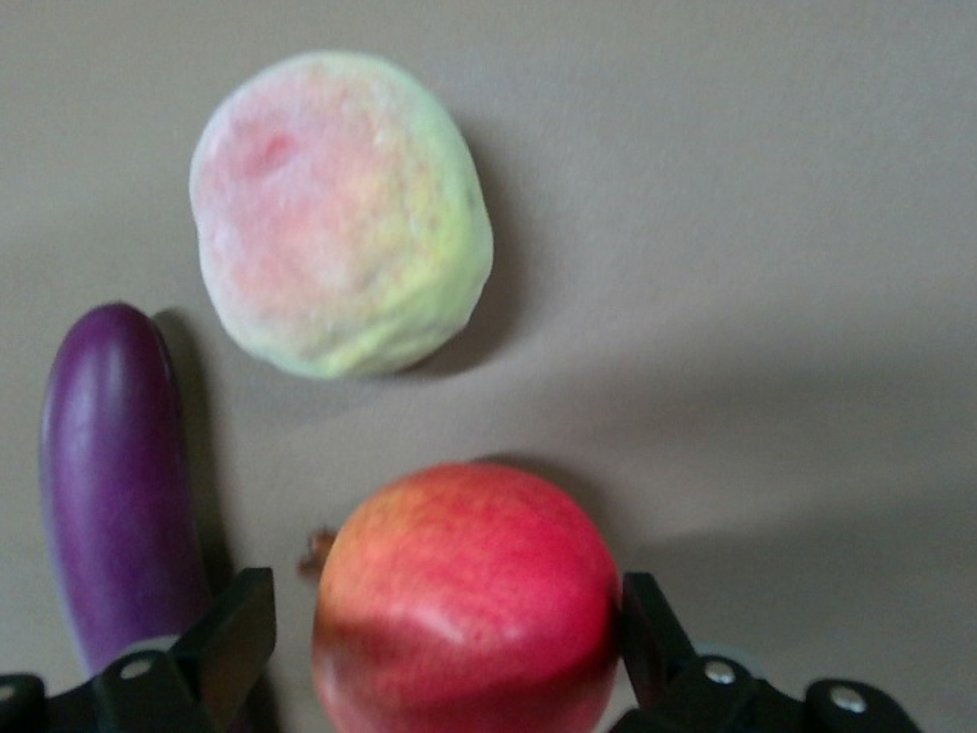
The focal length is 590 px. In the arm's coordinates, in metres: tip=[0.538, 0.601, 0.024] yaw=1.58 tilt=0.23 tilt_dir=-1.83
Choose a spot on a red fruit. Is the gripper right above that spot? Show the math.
Red fruit: pixel (466, 596)
Going straight down, the gripper lands at: (453, 583)
Gap right in the picture: about 0.014 m
Gap up in the picture: about 0.014 m, ignoring height (the point only appears below the landing spot because of the viewpoint)
Picture right, in the arm's axes = (cos(yaw), sin(yaw)) = (cos(1.58), sin(1.58)) = (-0.009, 1.000)
Picture up, in the arm's axes = (-sin(yaw), cos(yaw)) = (-1.000, -0.009)
Move = gap right * picture right + gap up * picture up = 0.014 * (-0.009, 1.000) + 0.014 * (-1.000, -0.009) = (-0.014, 0.014) m
Goal = tip + move = (0.538, 0.601) + (-0.014, 0.014) = (0.524, 0.615) m
Length of the move = sqrt((-0.014)^2 + 0.014^2) = 0.01980 m
Lined up (within 0.02 m)? 0.01980 < 0.02, so yes
